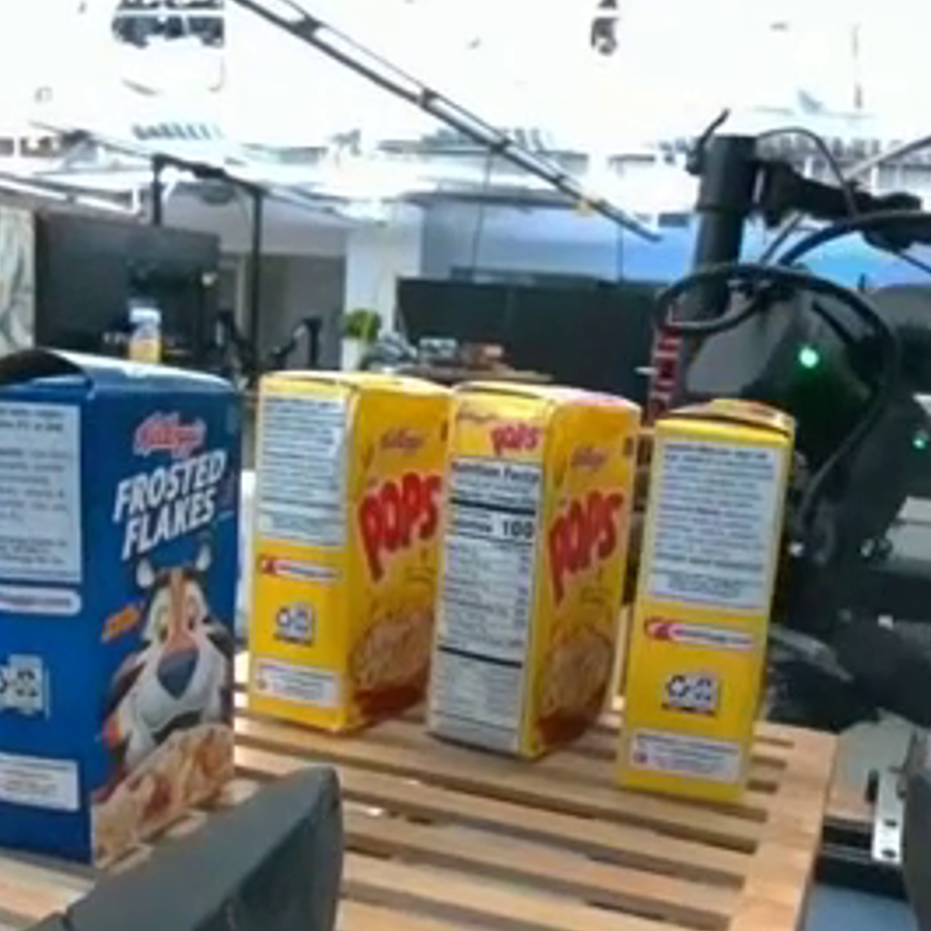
Once the photo is flipped left to right, which side of the frame holds the blue cereal box at (99, 439), right or left?
(A) right
(B) left

(A) right

To set a sponge in the same half of the image as the yellow cereal box at (729, 435), should the robot put it in the left or right half?
(A) right
(B) left

(A) right

